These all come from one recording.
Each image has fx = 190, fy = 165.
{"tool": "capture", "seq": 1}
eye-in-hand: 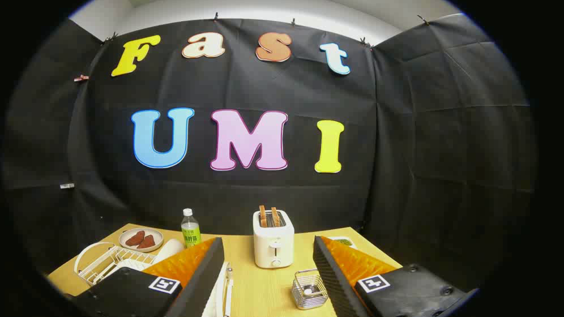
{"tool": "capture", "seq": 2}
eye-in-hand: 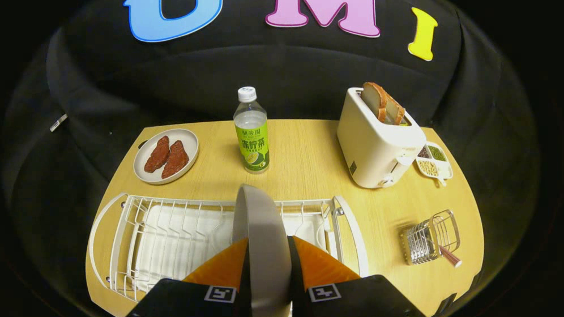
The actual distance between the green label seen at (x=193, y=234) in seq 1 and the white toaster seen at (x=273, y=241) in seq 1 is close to 25.6 centimetres.
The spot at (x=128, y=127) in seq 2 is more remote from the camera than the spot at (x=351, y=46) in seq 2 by 11.1 centimetres.
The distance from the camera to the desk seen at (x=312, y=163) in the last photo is 43.8 centimetres.
